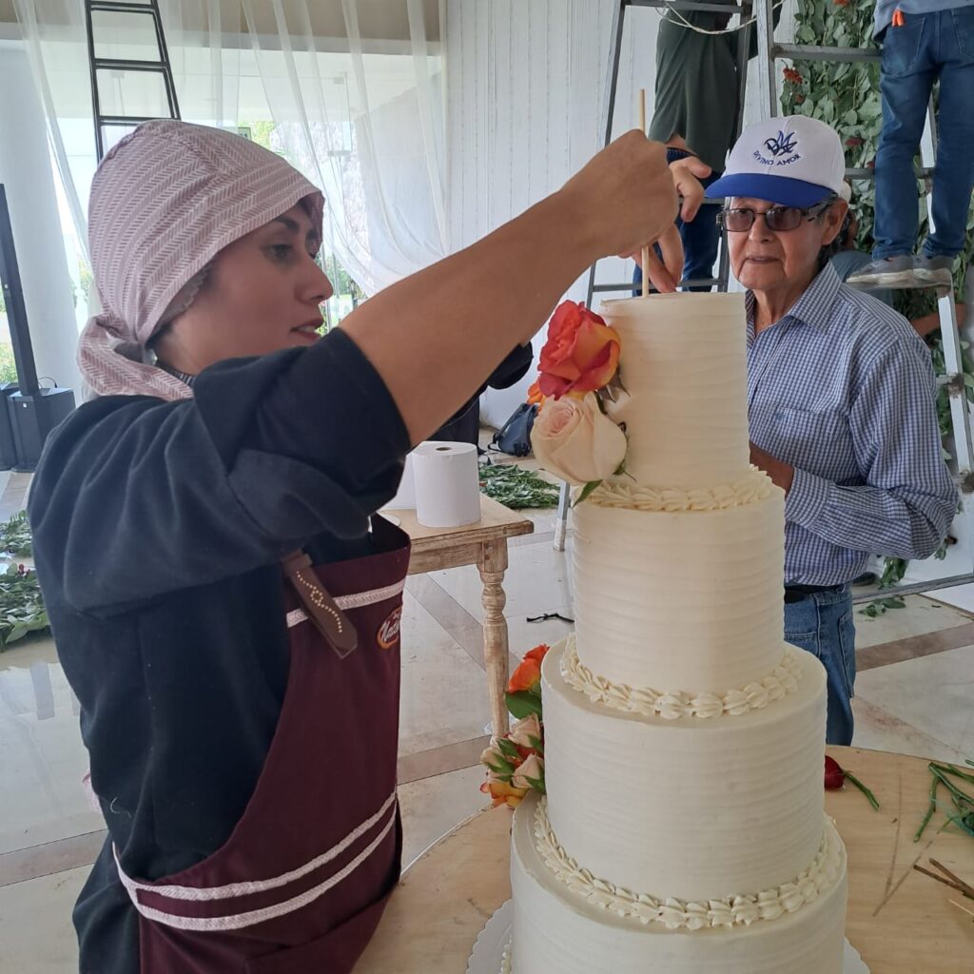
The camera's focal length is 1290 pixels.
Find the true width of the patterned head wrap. roughly 0.24 m
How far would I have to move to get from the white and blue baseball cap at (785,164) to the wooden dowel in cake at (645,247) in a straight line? roughly 0.83 m
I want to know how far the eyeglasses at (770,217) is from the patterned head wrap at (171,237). roughly 1.04 m
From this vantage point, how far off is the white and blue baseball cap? roughly 2.02 m
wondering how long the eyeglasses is roughly 0.19 m
